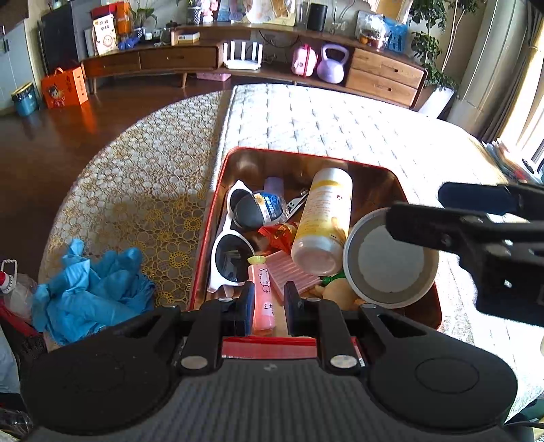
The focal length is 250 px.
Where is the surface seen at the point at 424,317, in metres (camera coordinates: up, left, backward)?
(-0.072, -0.124, -0.167)

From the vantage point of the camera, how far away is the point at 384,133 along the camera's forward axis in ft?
1.404

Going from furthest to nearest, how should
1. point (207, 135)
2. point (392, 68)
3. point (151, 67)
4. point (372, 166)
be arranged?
point (151, 67)
point (392, 68)
point (207, 135)
point (372, 166)

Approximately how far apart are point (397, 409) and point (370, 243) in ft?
0.502

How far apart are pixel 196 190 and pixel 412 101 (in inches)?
67.63

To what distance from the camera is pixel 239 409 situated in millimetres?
45

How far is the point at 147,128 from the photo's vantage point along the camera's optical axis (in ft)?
1.217

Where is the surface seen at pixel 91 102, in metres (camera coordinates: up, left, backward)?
(0.944, 1.358, -1.417)

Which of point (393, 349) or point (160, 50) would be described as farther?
point (160, 50)

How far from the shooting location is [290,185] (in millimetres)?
276

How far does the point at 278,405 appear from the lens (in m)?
0.046

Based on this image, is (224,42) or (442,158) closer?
(442,158)

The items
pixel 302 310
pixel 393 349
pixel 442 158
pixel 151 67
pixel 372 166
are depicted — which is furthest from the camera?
pixel 151 67

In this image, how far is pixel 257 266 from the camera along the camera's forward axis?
20.2 centimetres

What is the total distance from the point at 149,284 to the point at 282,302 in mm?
113

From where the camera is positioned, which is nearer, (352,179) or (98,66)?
(352,179)

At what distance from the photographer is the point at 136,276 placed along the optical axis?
193 millimetres

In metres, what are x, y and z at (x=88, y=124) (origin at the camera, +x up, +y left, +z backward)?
(0.659, 1.164, -1.237)

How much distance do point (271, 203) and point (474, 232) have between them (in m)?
0.182

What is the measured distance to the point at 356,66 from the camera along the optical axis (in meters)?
1.281

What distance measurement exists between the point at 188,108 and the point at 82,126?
1399mm

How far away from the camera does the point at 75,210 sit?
0.832 feet

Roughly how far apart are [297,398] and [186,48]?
1.780 m
